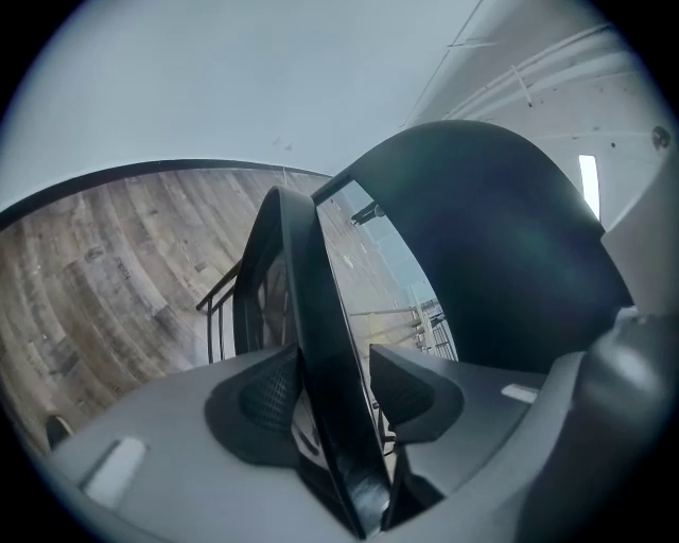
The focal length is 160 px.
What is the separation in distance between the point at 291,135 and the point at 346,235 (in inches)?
72.48

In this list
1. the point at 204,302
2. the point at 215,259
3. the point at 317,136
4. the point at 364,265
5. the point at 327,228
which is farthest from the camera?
the point at 364,265

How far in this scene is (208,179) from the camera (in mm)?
790

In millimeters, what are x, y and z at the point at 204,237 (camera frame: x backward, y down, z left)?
(-678, -156, 686)

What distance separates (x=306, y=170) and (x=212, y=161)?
1.685m

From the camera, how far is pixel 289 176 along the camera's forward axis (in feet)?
5.968

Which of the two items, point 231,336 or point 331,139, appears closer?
point 231,336

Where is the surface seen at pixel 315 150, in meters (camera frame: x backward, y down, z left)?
(-1.732, -1.463, 0.279)

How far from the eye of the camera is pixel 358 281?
229.7cm

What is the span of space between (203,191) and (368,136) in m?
2.684

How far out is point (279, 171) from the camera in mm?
1667

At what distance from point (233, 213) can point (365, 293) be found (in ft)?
6.405

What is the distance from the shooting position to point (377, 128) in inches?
81.28

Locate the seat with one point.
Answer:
(319, 340)

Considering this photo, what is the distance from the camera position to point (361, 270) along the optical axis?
2645 millimetres

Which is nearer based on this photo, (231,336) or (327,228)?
(231,336)

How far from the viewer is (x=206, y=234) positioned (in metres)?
0.693

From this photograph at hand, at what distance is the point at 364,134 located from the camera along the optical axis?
2053 mm
